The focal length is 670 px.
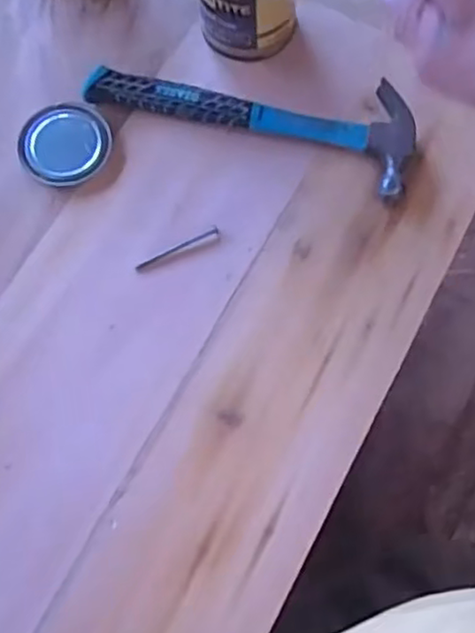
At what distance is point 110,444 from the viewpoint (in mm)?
500

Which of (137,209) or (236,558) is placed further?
(137,209)

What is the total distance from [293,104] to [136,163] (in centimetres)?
14.4

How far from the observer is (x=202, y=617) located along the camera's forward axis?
1.548 feet

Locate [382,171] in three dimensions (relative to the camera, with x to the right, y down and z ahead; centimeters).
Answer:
(11.9, -11.9, 54.2)

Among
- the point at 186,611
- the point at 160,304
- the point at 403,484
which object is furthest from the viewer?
the point at 403,484

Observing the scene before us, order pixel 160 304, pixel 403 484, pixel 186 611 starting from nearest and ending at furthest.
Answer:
pixel 186 611 → pixel 160 304 → pixel 403 484

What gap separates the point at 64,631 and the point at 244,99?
0.414 m

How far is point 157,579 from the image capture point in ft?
1.564

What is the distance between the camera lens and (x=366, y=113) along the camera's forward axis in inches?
22.26

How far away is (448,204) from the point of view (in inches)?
21.37

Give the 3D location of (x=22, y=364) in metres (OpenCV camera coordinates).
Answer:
(-0.160, 0.035, 0.518)

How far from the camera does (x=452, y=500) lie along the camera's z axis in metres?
1.271

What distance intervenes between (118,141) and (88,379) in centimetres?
19.9

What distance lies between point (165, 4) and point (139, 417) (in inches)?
14.57

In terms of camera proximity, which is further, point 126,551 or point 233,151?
point 233,151

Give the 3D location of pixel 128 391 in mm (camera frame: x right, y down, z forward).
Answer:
(-80, 55, 510)

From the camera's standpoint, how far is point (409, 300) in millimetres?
528

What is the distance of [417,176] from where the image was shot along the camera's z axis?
0.550 m

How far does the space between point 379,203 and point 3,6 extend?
38.7 cm

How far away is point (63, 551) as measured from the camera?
483 mm

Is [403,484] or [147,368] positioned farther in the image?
[403,484]

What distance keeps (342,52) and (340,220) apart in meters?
0.159
